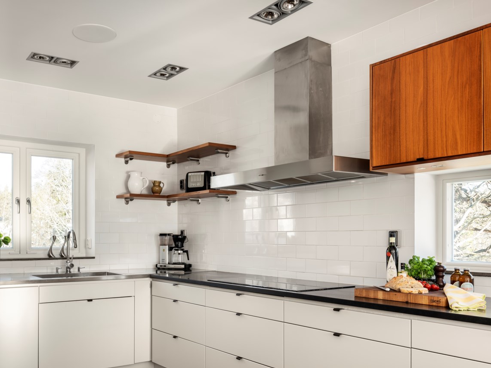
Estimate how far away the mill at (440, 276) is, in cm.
240.4
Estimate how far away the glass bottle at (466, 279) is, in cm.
234.1
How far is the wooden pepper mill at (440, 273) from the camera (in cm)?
240.4
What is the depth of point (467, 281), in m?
2.30
